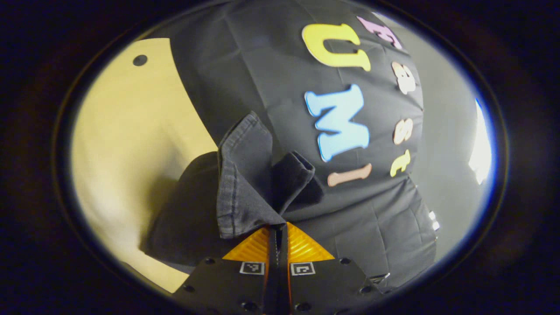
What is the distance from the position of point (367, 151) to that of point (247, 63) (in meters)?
0.781

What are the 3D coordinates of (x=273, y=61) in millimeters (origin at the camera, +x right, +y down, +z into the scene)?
(-24, -440, 416)

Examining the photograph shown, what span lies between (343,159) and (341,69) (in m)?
0.515

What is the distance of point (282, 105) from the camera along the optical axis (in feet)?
1.695

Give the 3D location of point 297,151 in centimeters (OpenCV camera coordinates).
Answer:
(8.3, -4.6, 62.6)

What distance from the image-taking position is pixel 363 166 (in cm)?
75.1

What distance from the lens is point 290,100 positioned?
1.671 feet

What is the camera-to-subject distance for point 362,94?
1.694ft

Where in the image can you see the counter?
(127, 131)

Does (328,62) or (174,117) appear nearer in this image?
(174,117)

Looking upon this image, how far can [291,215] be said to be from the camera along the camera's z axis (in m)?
0.981

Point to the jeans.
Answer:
(245, 188)

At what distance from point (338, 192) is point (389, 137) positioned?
561 millimetres

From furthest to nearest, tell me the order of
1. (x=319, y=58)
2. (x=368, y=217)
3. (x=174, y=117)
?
(x=368, y=217), (x=319, y=58), (x=174, y=117)

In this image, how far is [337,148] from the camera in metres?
0.639

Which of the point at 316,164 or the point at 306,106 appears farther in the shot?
the point at 316,164

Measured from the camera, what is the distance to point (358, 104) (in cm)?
54.2

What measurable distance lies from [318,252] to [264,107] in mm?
540

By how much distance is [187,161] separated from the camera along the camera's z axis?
12.46 inches
